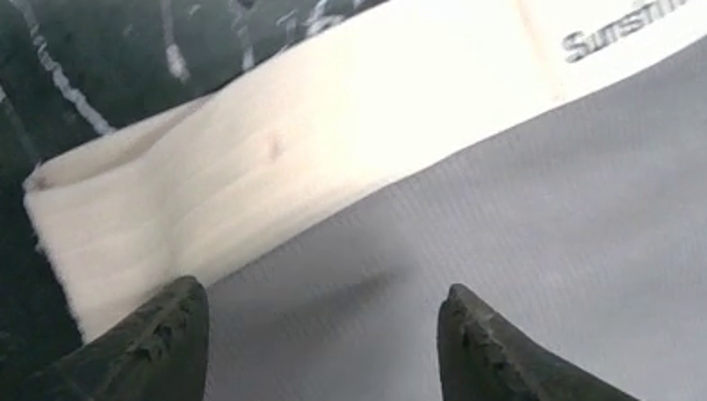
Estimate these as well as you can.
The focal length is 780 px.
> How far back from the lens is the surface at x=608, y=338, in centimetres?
The depth is 19.1 centimetres.
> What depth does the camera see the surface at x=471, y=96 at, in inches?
The depth is 6.6 inches.
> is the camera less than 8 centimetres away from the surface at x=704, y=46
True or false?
False
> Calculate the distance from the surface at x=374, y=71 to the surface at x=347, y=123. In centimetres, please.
They're about 1.2 centimetres apart.
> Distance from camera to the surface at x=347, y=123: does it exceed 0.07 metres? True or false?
True
